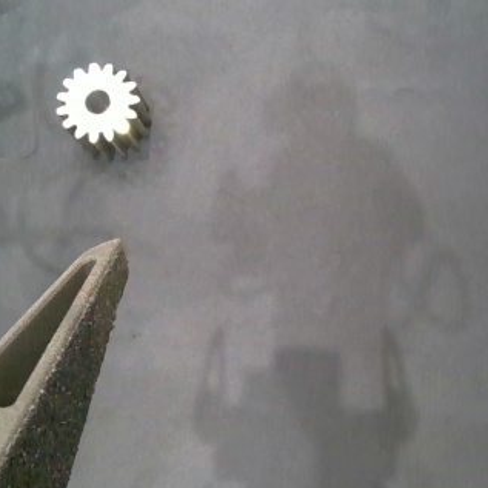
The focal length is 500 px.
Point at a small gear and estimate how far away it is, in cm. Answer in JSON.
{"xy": [103, 110], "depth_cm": 30.8}
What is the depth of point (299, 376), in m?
0.307
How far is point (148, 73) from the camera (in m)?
0.331
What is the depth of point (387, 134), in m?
0.324
